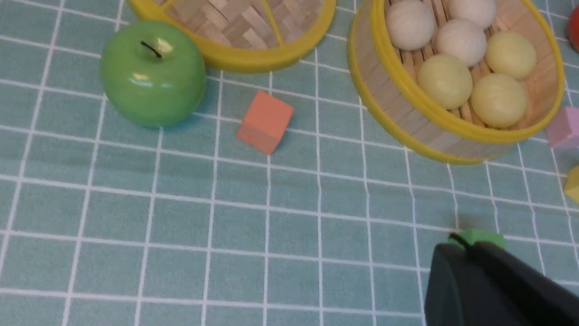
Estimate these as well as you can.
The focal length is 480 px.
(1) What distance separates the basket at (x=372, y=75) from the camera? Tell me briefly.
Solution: The basket at (x=372, y=75) has a depth from the camera of 0.471 meters.
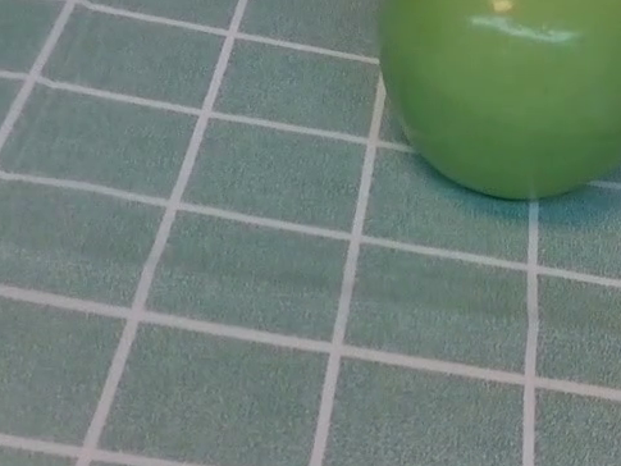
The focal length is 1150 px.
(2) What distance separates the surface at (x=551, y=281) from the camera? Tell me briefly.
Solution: The surface at (x=551, y=281) has a depth from the camera of 0.301 meters.
